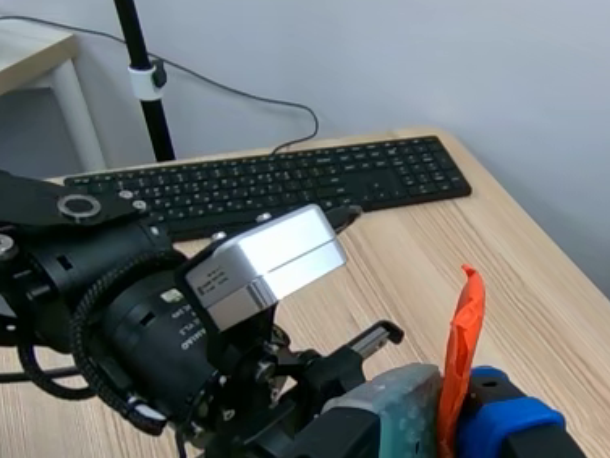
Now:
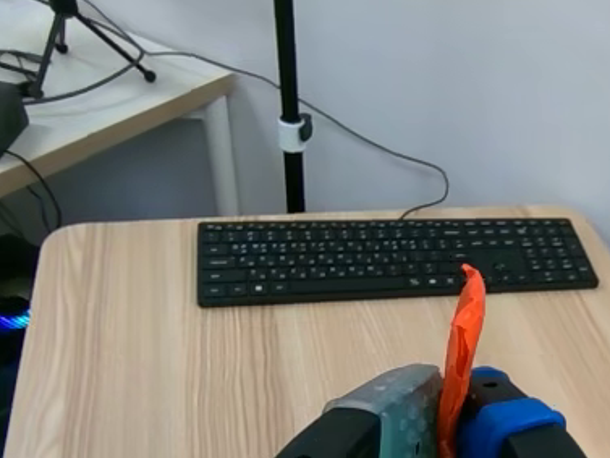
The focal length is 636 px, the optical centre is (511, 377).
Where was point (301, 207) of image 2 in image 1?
[170, 154]
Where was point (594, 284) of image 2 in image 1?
[467, 191]
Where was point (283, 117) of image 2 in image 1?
[133, 65]
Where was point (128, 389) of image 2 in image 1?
hidden
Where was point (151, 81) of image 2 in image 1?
out of view
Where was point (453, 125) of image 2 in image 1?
[312, 60]
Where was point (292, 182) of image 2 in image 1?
[155, 130]
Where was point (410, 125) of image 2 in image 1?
[269, 66]
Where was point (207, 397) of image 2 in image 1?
hidden
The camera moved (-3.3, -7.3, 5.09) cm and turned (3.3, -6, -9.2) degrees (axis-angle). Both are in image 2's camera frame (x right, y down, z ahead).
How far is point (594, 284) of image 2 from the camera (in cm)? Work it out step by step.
Same point in image 1: (467, 191)
Lens distortion: small
Without the rotation = (467, 191) rotated by (-3.3, 6, 9.2) degrees = (561, 231)
Disparity in y = 231 - 284 = -53 px
Pixels from centre = 231 - 377 = -146 px
Depth = (focal length × move down - pixels from centre × move ahead) / disparity = (636 × (-7.3) - (-146) × 5.09) / (-53) = (-4642.8 - (-743.14)) / (-53) = -3899.66 / (-53) = 73.6 cm
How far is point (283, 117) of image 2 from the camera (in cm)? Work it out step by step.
Same point in image 1: (133, 65)
Lens distortion: too large to triangulate
Depth by eye ≈ 70.2 cm
